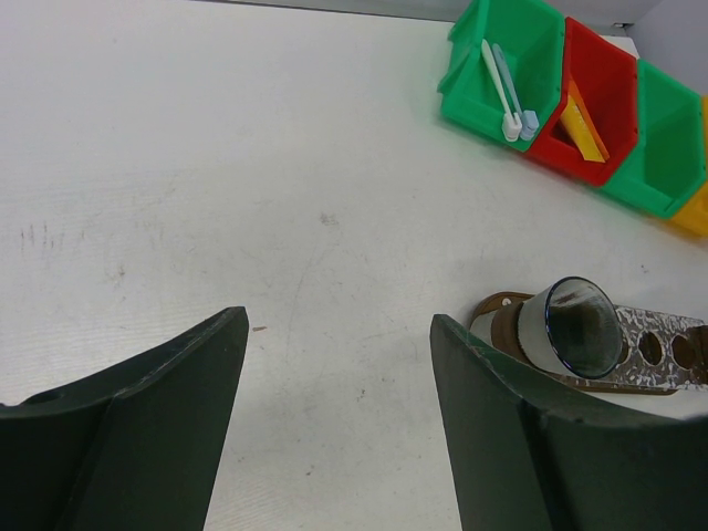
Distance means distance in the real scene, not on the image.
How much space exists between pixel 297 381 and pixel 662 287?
1.722ft

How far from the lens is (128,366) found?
0.305 feet

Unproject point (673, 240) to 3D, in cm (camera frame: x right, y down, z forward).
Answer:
(47.0, -4.3, 62.9)

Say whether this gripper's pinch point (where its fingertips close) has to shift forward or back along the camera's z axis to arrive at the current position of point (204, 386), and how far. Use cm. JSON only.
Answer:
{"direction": "back", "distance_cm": 4.0}

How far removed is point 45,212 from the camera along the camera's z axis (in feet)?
1.16

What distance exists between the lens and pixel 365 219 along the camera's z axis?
0.46 m

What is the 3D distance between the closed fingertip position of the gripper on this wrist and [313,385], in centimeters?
26.3

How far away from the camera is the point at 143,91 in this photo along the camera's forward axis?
1.344 ft

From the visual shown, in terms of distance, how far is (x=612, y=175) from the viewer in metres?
0.55

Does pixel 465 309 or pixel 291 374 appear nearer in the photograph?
pixel 291 374

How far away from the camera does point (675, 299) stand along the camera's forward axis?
1.958 feet

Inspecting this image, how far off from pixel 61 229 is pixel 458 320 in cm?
38.2

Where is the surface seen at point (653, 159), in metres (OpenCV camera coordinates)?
(0.445, -0.163, 0.635)

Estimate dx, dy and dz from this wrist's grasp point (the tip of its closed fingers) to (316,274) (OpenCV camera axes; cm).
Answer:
(-2.9, -1.3, 27.5)

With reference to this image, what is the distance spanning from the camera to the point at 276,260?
0.41m

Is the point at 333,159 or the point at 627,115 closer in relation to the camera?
the point at 333,159

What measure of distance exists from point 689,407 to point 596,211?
277mm

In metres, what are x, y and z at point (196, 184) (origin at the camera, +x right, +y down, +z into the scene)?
(-0.145, -0.080, 0.405)

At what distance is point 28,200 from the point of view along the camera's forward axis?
0.35 m

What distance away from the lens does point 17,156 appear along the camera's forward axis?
35.7 centimetres

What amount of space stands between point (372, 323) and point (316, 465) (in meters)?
0.14

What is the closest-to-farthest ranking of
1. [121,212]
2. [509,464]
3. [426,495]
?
[509,464] → [121,212] → [426,495]

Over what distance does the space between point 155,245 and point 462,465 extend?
344mm

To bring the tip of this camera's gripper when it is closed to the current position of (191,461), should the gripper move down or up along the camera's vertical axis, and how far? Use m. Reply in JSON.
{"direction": "down", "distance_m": 0.028}

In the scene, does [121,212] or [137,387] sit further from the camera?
[121,212]

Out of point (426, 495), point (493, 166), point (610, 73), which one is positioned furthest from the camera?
point (610, 73)

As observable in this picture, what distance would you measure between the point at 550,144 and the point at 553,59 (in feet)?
0.34
